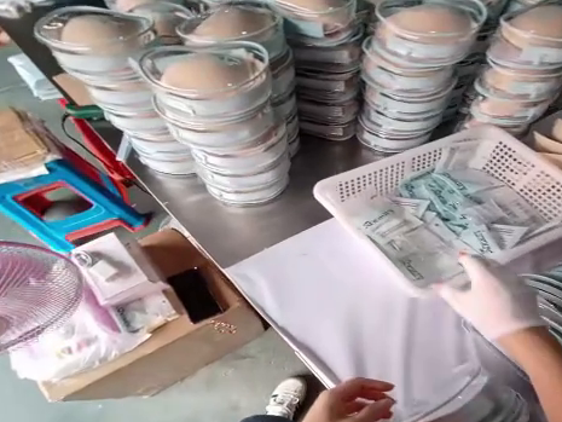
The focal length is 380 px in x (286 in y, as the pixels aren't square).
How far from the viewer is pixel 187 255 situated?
1016 millimetres

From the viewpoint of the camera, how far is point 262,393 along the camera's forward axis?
3.837 ft

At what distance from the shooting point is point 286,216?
0.958 metres

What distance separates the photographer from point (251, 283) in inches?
26.31

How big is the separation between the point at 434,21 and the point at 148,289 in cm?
88.9

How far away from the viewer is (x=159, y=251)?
3.462ft

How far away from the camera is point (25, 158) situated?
4.374 feet

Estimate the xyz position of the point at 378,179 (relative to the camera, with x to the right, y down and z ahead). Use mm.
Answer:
(178, -74, 694)

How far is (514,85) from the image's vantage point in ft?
2.017

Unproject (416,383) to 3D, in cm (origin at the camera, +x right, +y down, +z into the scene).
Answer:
(20.4, 34.7, 52.2)

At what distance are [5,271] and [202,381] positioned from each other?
2.740 ft

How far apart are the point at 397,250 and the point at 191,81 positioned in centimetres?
43.7

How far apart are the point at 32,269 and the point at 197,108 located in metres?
0.491

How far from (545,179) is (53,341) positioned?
3.550 ft

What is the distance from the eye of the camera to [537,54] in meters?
0.560

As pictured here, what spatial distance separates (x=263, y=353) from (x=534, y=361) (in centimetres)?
110.9

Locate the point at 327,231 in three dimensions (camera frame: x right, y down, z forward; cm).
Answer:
(8.1, 4.7, 66.0)

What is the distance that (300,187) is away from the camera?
0.918 metres
